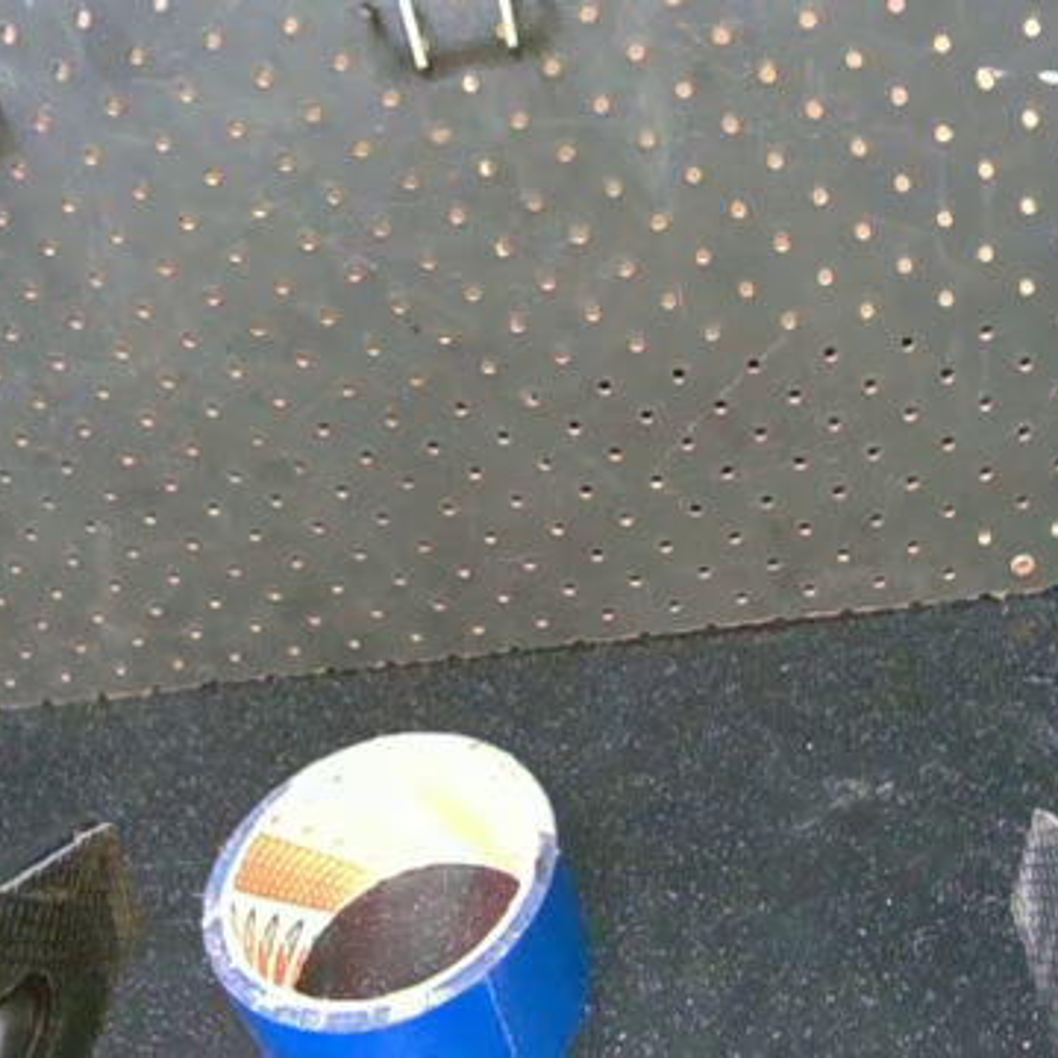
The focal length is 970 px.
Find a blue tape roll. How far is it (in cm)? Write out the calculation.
Position in the image: (504, 1003)
Edge pixels: (207, 896), (574, 896)
Apparent span = 574 - 207 = 367 px
Real span: about 8.8 cm
Depth = focal length * real span / apparent span = 970 * 8.8 / 367 = 23.3 cm
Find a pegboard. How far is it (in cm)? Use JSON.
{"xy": [727, 312], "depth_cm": 31.6}
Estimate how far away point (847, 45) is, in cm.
27.8
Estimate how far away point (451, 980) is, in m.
0.207
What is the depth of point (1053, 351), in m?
0.313
